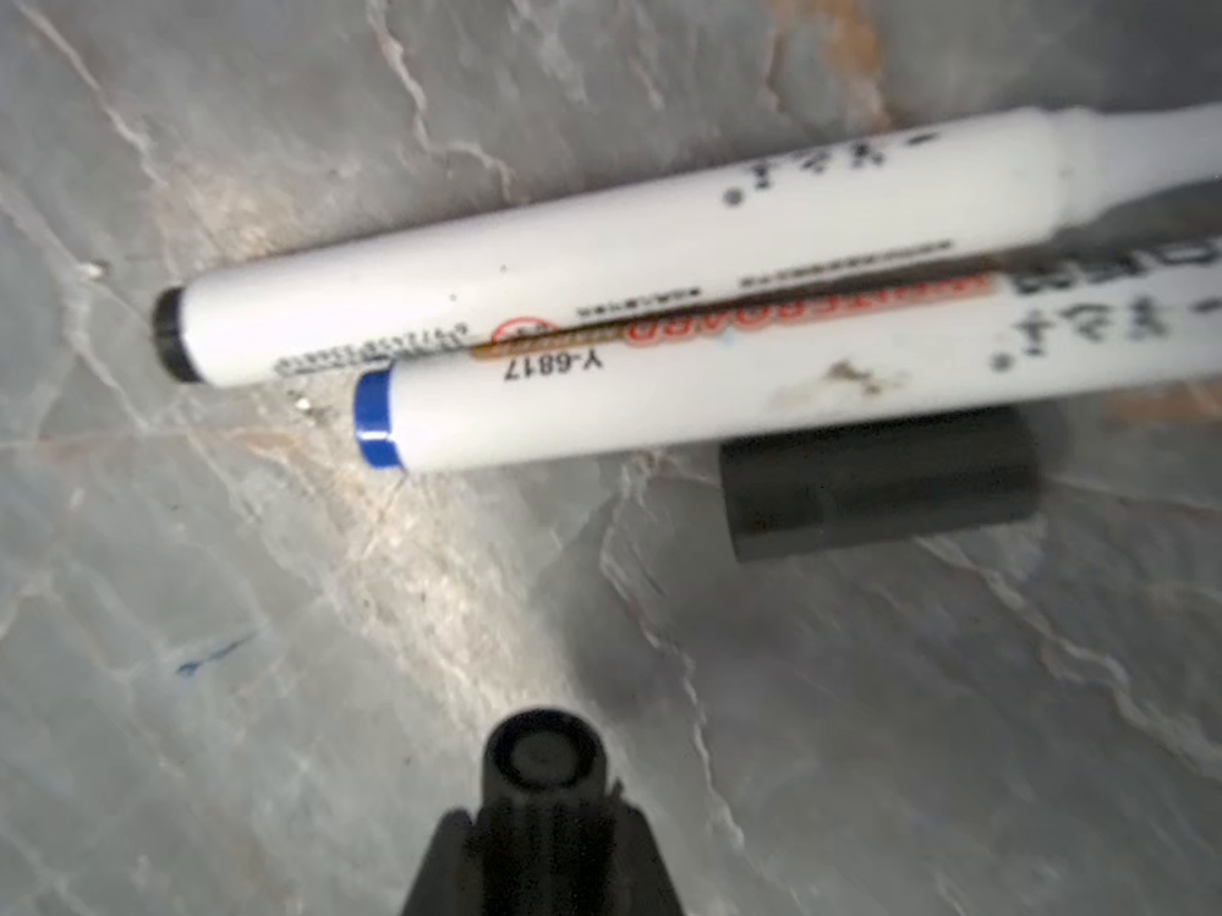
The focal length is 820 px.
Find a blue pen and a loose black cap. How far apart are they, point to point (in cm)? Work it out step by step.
Blue pen: at (870, 355), depth ≈ 8.9 cm
Loose black cap: at (885, 483), depth ≈ 9.3 cm
Gap in the image plane ≈ 1.4 cm
Depth gap = 9.3 - 8.9 = 0.4 cm
Distance = sqrt(gap in the image plane^2 + depth gap^2) = sqrt(1.4^2 + 0.4^2) = 1.5 cm
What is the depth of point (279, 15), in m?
0.102
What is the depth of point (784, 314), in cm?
9.2
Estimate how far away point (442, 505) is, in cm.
11.5
